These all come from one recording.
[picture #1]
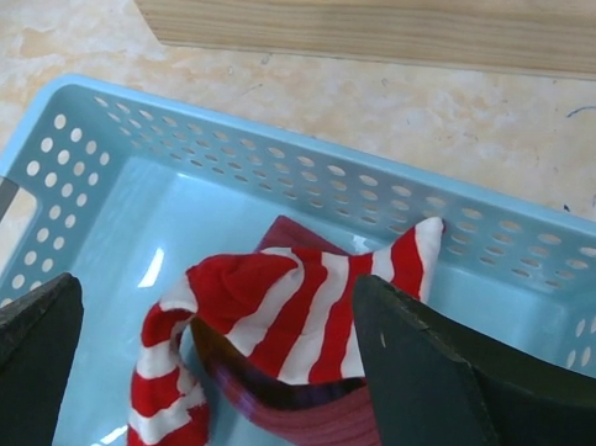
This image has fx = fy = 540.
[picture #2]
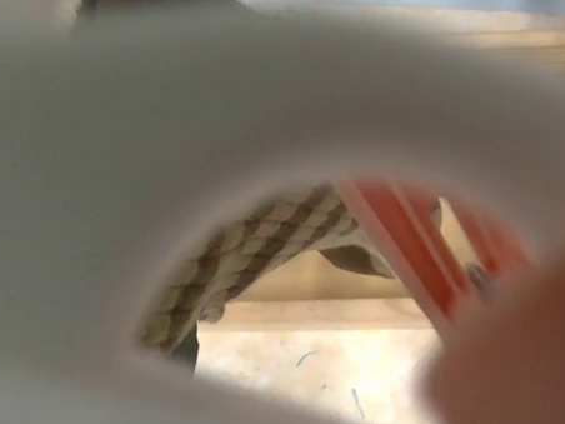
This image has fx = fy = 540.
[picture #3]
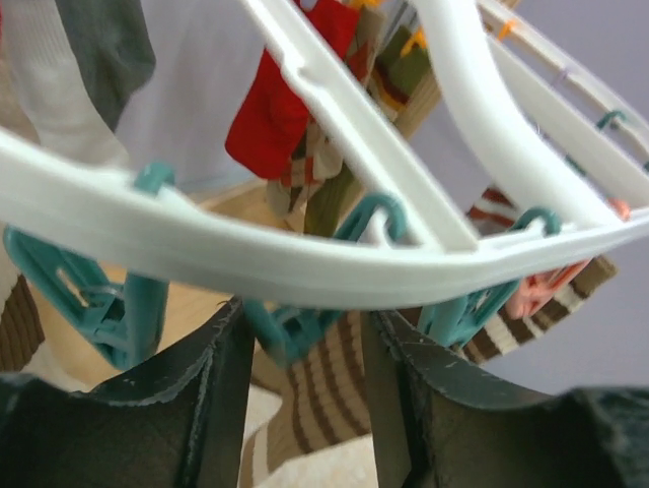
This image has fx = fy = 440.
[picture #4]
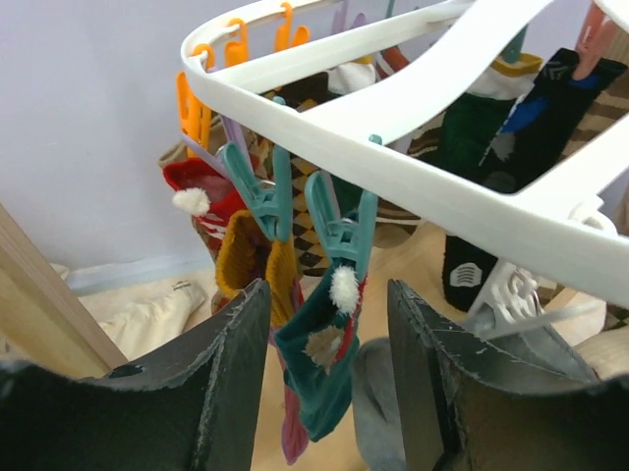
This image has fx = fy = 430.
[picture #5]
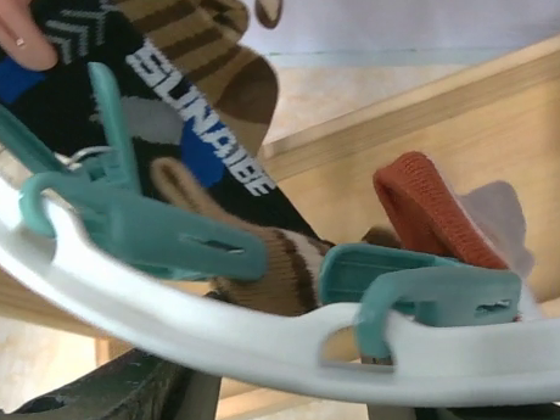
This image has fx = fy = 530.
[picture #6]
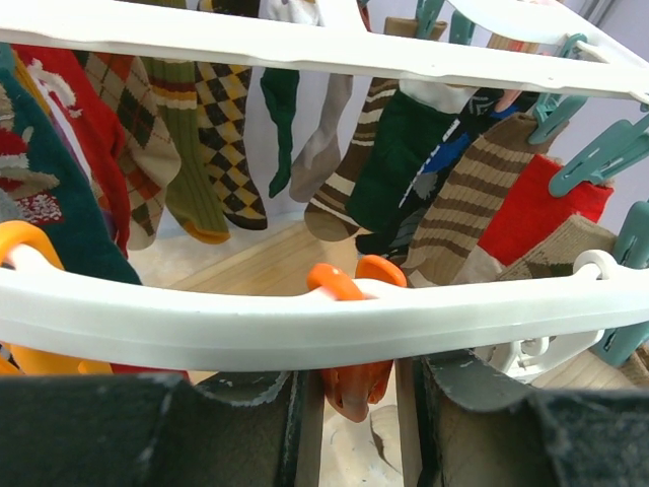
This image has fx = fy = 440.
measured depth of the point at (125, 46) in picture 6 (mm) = 161
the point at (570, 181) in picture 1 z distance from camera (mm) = 298
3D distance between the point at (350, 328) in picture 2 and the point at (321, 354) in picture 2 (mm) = 31
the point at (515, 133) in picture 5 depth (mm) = 484
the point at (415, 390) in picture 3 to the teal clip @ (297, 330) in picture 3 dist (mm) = 45
